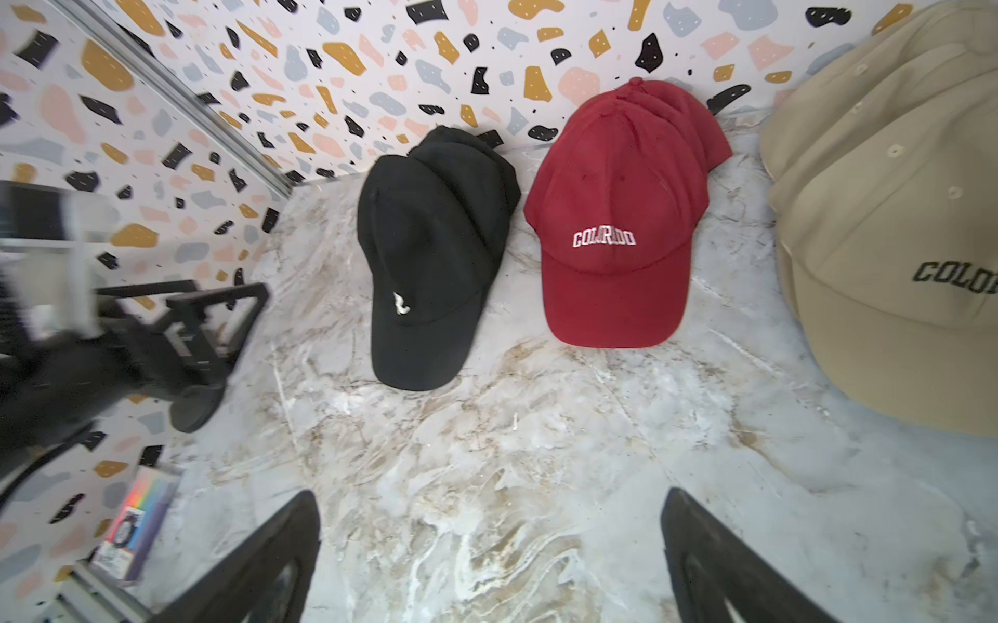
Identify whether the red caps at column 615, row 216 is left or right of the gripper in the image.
right
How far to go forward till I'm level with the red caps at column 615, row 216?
~31.0 centimeters
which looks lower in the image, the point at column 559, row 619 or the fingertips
the point at column 559, row 619
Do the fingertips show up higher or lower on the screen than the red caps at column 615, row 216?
lower
